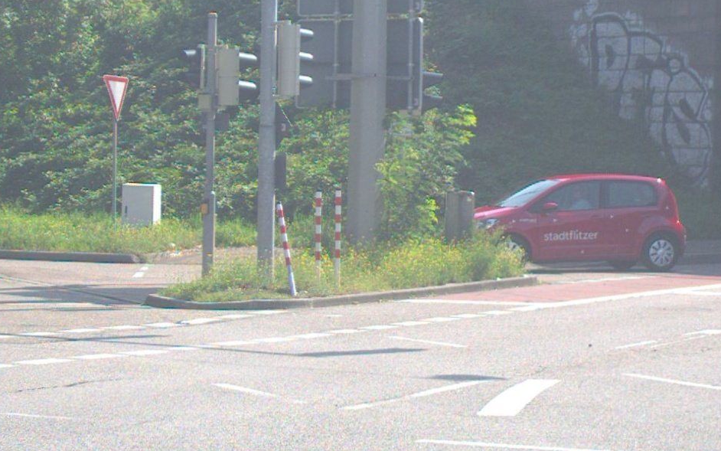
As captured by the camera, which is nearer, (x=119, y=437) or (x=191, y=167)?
(x=119, y=437)

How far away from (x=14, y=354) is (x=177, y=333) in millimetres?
2832

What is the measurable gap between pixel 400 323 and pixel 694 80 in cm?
2509

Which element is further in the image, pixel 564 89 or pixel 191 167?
pixel 564 89

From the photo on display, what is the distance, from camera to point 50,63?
169 ft

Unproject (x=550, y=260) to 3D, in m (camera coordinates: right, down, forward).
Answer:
(2.82, 0.52, 39.10)

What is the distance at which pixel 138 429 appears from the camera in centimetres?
1602

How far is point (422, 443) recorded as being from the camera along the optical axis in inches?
597

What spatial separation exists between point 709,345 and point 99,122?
31.4 metres

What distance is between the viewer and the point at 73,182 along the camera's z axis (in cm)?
4952

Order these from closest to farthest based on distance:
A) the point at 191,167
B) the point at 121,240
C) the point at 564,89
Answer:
1. the point at 121,240
2. the point at 191,167
3. the point at 564,89

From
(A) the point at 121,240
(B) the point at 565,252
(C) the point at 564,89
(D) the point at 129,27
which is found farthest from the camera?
(D) the point at 129,27

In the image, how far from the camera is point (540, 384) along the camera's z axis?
1965cm

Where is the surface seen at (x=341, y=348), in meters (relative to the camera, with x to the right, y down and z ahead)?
(-0.16, 1.07, 23.21)

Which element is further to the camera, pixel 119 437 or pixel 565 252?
pixel 565 252

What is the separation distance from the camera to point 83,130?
176 ft

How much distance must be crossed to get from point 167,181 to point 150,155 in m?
1.82

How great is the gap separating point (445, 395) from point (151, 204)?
26.6m

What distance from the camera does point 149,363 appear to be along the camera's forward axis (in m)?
21.1

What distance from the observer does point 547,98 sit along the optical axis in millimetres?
51767

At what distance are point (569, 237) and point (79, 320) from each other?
13978 mm

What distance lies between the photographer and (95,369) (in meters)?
20.5

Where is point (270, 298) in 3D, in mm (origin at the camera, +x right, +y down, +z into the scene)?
(-988, 794, 28879)
